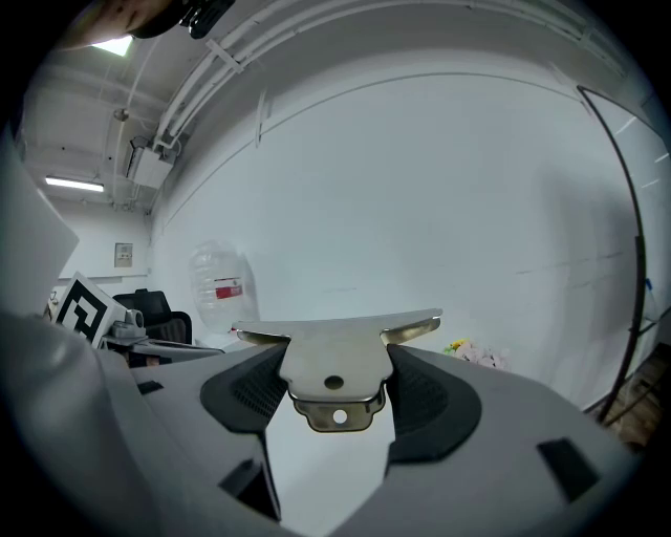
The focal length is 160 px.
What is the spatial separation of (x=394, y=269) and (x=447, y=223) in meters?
0.257

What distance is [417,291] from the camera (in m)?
0.540

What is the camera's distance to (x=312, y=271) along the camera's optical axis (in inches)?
27.85

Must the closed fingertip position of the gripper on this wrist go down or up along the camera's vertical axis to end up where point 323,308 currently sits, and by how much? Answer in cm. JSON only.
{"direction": "down", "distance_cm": 13.1}

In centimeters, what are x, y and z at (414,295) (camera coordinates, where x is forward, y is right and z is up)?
(54.3, 28.4, -10.3)

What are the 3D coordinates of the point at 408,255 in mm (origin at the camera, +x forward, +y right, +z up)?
(554, 262, 44)

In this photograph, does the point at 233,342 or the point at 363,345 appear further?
the point at 233,342

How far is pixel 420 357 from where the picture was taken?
0.068 m

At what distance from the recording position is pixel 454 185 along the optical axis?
481 millimetres

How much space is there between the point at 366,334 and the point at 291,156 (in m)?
0.982

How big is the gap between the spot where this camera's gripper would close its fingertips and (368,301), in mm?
526

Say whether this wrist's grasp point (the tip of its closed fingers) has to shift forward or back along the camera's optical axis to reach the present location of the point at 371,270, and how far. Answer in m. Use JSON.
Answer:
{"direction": "forward", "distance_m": 0.501}

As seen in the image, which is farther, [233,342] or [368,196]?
[233,342]

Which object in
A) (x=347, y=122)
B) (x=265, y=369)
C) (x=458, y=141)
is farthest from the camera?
(x=347, y=122)

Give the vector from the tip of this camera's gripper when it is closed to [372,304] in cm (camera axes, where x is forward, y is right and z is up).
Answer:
(49.6, 14.6, -9.4)

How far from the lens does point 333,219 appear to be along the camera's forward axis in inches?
26.40

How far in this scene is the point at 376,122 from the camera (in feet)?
1.928

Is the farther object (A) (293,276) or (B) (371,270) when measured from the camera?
(A) (293,276)

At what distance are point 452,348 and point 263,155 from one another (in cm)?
132.6

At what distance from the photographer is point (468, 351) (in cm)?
27.2

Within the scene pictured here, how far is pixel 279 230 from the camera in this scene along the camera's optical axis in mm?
785

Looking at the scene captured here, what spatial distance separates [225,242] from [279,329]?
0.932m

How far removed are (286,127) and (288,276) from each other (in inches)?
37.16

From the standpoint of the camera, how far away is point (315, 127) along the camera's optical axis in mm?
714

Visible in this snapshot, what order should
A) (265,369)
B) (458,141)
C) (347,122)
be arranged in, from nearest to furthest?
(265,369) → (458,141) → (347,122)

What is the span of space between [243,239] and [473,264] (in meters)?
1.167

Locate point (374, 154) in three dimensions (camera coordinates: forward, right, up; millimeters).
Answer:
(598, 164, 491)
